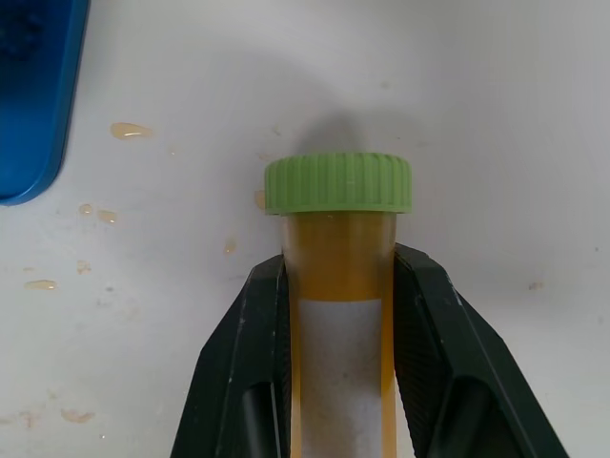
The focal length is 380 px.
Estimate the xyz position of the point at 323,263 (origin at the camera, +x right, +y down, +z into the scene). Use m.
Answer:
(0.005, 0.008, 0.082)

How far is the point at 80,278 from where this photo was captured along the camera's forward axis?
11.8cm

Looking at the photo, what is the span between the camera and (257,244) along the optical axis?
0.372ft

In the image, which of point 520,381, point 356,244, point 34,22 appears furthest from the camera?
point 34,22

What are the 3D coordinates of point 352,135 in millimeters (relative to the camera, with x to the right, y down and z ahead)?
(15, -27, 108)

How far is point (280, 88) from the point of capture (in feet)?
0.359

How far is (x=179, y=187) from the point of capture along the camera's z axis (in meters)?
0.114

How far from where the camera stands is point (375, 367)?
8.5 centimetres

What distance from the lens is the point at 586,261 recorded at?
0.109 meters

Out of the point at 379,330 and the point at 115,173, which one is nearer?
the point at 379,330

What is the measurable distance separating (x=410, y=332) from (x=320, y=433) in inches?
1.25

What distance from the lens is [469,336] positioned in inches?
2.51

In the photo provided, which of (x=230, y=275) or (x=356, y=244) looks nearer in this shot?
(x=356, y=244)

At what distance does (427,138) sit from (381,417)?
0.245 ft

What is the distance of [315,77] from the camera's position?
0.109m

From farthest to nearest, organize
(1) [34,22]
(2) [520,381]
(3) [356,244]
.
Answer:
1. (1) [34,22]
2. (3) [356,244]
3. (2) [520,381]

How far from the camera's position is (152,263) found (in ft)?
0.382

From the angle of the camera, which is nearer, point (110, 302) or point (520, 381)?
point (520, 381)

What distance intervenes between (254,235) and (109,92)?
63mm

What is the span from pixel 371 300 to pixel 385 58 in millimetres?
70

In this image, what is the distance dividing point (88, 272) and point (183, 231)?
3.4cm

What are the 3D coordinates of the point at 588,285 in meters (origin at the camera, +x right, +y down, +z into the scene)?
(0.085, 0.017, 0.109)
